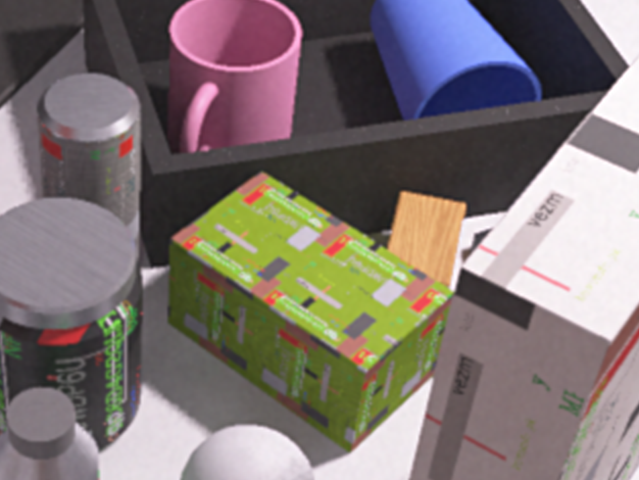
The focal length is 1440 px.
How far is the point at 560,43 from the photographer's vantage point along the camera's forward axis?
37.03 inches

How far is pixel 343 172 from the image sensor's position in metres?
0.830

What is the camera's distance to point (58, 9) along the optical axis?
0.991 m

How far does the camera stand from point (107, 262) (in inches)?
26.72

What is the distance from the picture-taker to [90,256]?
681 millimetres

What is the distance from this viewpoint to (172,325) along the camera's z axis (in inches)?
31.69
